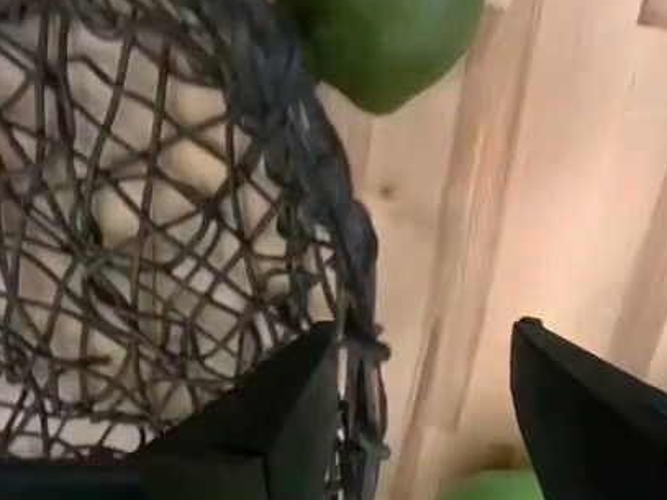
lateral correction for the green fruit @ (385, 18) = Left.
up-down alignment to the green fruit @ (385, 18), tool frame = Up by 0.069 meters.
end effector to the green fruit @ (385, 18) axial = 0.099 meters.
